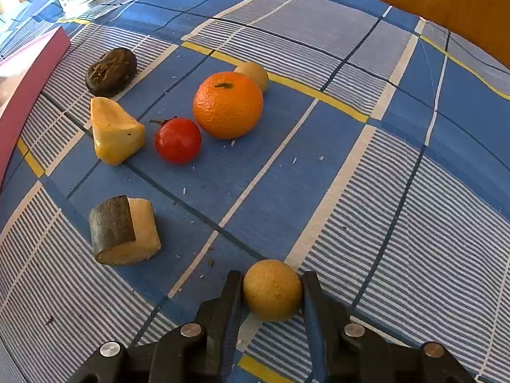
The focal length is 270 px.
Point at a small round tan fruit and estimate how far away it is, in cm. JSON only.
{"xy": [272, 289], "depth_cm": 10.4}
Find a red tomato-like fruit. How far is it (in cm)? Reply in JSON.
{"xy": [177, 141], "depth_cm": 13.3}
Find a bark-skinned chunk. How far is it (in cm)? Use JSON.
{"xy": [124, 231], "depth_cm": 10.1}
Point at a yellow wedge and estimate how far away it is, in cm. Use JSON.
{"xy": [116, 132], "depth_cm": 12.1}
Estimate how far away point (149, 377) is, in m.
0.055
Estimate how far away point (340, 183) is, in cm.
14.3
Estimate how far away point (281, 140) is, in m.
0.154
